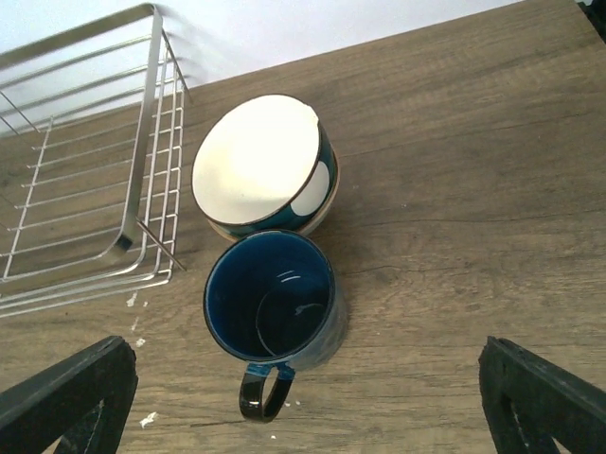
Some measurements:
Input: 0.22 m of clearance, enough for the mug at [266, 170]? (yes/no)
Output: yes
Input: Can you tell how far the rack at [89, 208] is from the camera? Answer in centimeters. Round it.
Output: Maybe 44 cm.
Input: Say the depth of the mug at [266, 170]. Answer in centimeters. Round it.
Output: That's 28 cm.
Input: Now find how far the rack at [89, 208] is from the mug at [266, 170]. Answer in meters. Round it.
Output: Approximately 0.27 m.
